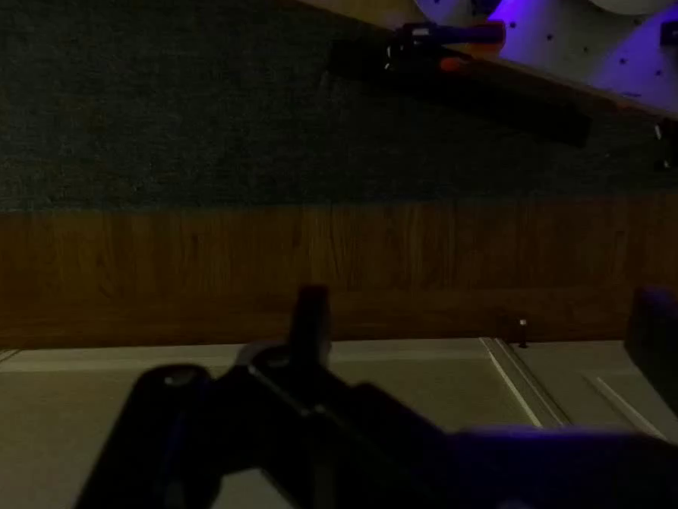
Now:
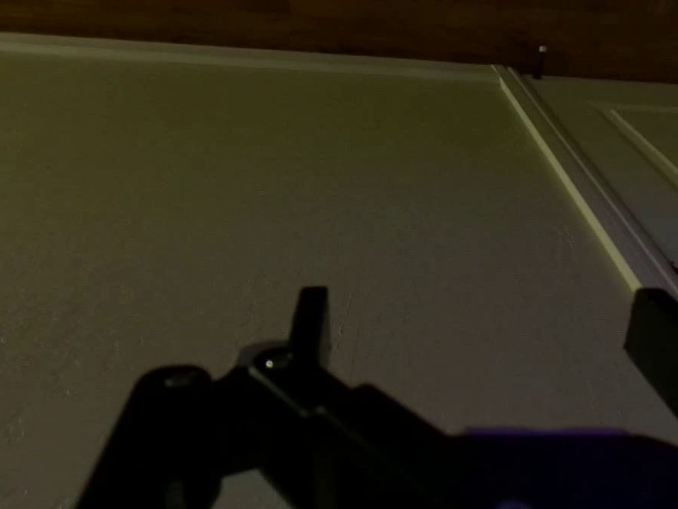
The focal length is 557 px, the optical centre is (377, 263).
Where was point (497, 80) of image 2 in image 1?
[487, 355]
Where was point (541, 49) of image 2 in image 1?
[522, 322]
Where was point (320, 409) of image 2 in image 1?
on the gripper
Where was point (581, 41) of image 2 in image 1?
[555, 311]
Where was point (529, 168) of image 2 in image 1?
hidden
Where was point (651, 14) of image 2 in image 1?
[610, 285]
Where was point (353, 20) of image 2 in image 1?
[352, 312]
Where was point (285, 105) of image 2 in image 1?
hidden
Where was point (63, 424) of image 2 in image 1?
out of view
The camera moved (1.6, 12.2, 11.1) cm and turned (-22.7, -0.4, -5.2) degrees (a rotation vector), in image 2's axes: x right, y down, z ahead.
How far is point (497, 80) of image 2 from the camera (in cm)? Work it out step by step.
Match in image 1: (487, 355)
Lens distortion: small
Corrected for the turn = (487, 355) rotated by (22.7, 0.4, 5.2) degrees = (494, 141)
Shift in y = 141 - 80 = 61 px
Pixels from centre = 141 - 263 = -122 px
Depth = (focal length × move down - pixels from centre × move ahead) / shift = (557 × 12.2 - (-122) × 11.1) / 61 = (6795.4 - (-1354.2)) / 61 = 8149.6 / 61 = 133.6 cm
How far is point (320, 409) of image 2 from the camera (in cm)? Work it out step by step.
Match in image 1: it moves with the camera, so can't triangulate
Depth ≈ 9.3 cm
